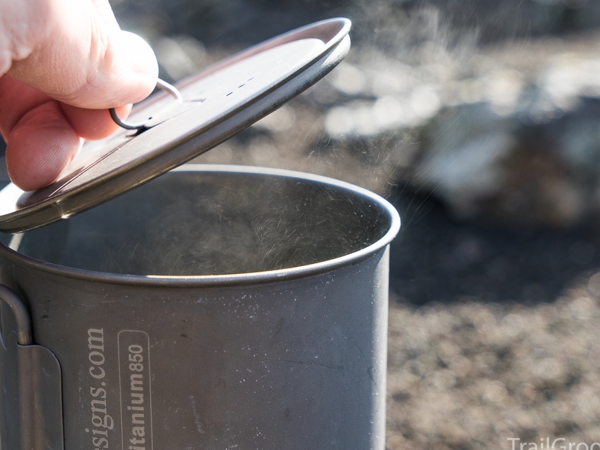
- Estimate the distance from the camera to the metal pot lid @ (179, 125). [cm] Digits only.
= 23.5
